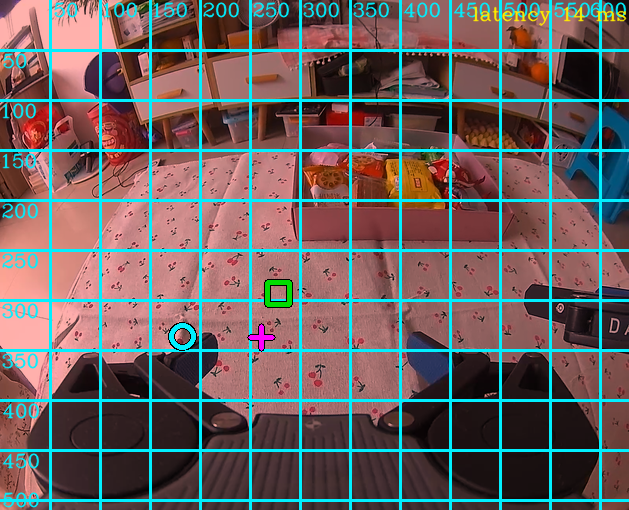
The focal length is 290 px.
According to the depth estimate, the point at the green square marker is 10.6 in from the camera.
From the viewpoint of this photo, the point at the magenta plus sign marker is 9.6 in away.
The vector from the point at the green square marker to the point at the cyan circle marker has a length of 3.9 in.
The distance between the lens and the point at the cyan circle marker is 9.6 in.
